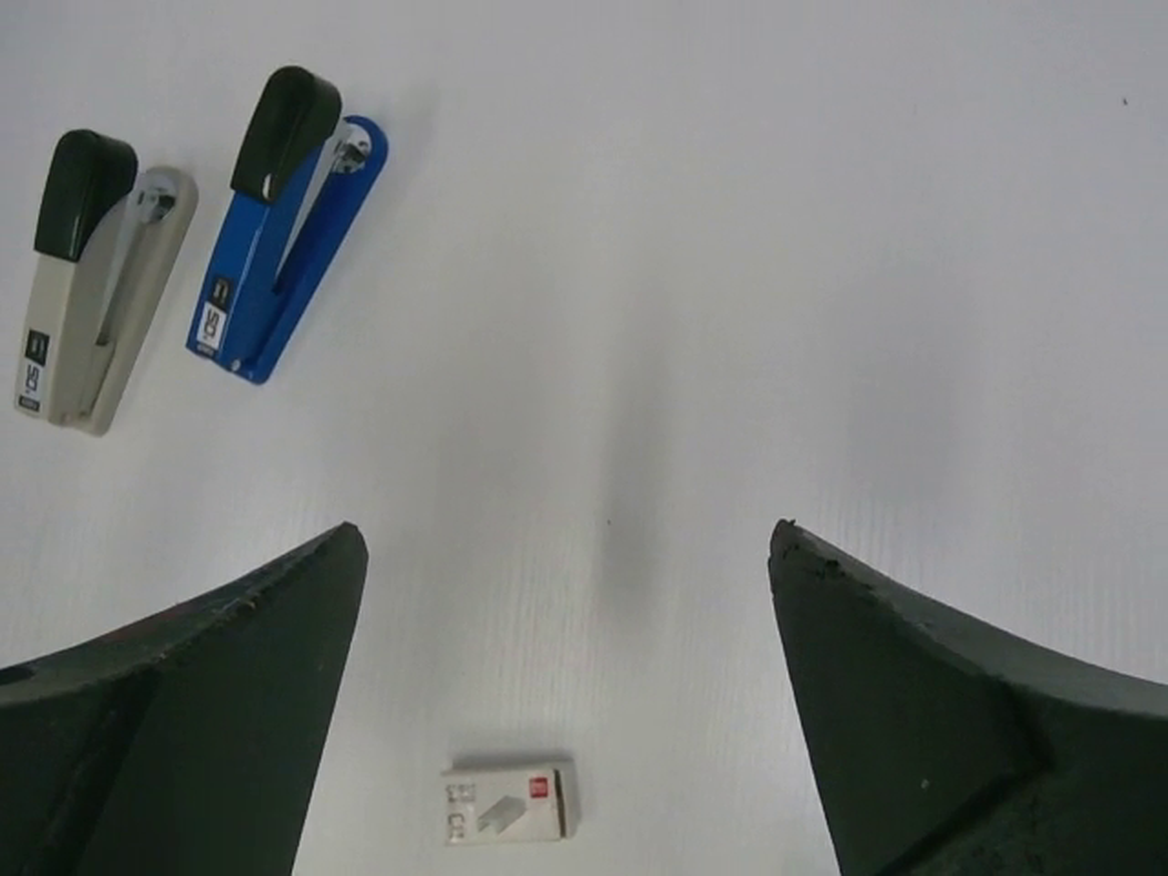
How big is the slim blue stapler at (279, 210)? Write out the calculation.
Actual size ≈ 14.0 cm
Edge pixels: (203, 355), (340, 96)
Apparent size = √((340 - 203)² + (355 - 96)²) = 293 px
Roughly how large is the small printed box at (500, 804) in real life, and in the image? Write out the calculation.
Actual size ≈ 6.0 cm
Edge pixels: (446, 807), (574, 800)
Apparent size = √((574 - 446)² + (807 - 800)²) = 128 px
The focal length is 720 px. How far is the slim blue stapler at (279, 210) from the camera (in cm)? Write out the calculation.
Distance from the camera = focal length · actual size / apparent size = 720 · 14.0 / 293 = 34.4 cm
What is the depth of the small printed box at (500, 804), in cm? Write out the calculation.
Distance from the camera = focal length · actual size / apparent size = 720 · 6.0 / 128 = 33.8 cm
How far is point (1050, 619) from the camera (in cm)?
30.8
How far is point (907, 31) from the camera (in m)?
0.35
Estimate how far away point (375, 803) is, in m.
0.34
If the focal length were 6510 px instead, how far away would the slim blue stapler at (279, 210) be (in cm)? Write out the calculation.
Distance from the camera = focal length · actual size / apparent size = 6510 · 14.0 / 293 = 311.1 cm
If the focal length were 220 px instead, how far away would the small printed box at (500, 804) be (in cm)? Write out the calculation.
Distance from the camera = focal length · actual size / apparent size = 220 · 6.0 / 128 = 10.3 cm
